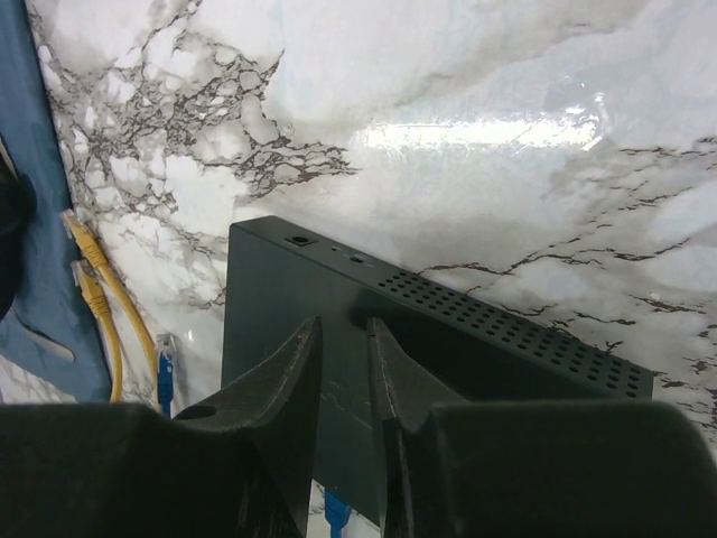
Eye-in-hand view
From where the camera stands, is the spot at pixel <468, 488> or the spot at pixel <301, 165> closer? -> the spot at pixel <468, 488>
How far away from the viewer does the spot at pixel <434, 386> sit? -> ~9.0 cm
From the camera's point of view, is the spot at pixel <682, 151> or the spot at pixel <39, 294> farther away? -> the spot at pixel <39, 294>
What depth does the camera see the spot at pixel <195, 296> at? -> ~25.4 cm
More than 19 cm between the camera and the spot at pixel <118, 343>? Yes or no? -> yes
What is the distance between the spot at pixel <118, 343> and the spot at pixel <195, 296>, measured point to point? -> ~11.8 cm
